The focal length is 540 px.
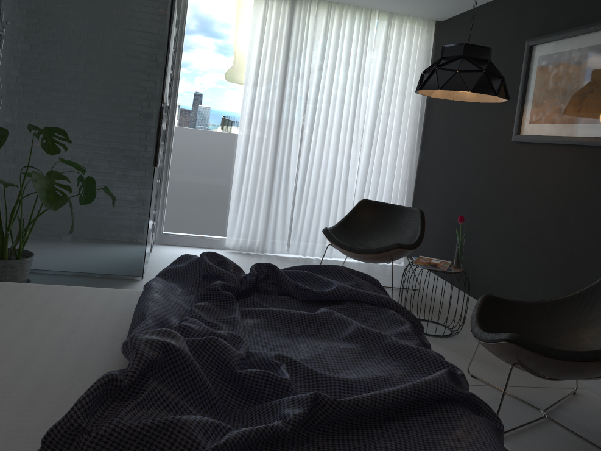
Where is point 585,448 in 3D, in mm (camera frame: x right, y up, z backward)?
(1227, -953, -2417)

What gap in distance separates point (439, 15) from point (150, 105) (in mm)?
2884

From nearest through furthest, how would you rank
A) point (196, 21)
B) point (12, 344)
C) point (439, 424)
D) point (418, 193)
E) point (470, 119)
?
point (439, 424) → point (12, 344) → point (470, 119) → point (196, 21) → point (418, 193)

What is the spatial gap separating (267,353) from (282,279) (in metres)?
0.58

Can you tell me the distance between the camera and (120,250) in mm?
3915

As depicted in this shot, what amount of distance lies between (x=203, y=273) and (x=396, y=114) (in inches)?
148

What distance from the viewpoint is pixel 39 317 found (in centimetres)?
191

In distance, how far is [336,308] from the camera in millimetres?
1991

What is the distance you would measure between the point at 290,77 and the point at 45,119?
227cm

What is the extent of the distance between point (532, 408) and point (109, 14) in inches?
138

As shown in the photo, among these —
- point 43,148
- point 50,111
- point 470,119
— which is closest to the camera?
point 43,148

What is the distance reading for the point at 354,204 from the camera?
5403 millimetres

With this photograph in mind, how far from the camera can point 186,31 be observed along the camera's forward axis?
489 cm

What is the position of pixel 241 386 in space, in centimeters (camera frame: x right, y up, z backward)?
(-15, -40, -140)

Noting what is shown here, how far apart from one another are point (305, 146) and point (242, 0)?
1.51 metres

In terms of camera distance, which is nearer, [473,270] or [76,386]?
[76,386]

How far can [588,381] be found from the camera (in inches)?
120

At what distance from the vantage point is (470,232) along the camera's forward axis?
172 inches

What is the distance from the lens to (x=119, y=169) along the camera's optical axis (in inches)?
150

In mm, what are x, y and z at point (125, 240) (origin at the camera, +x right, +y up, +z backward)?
(-1265, -105, -3908)

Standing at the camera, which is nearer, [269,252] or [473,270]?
[473,270]

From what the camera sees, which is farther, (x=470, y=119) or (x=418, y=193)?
(x=418, y=193)

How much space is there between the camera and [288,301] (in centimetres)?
210
